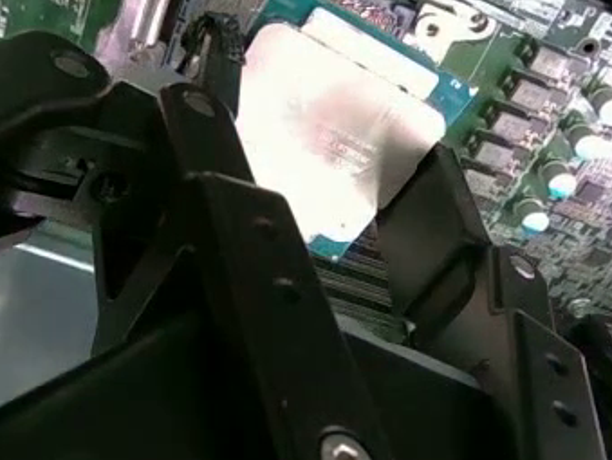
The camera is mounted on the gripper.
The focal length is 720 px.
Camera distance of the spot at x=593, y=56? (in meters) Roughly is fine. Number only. 0.20
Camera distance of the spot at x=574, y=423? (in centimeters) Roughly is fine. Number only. 9
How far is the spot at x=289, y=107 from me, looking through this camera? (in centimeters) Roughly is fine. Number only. 15
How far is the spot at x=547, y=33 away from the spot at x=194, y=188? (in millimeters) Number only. 139
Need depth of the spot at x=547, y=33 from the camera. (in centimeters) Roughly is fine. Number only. 19
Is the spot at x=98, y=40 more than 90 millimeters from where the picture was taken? Yes.
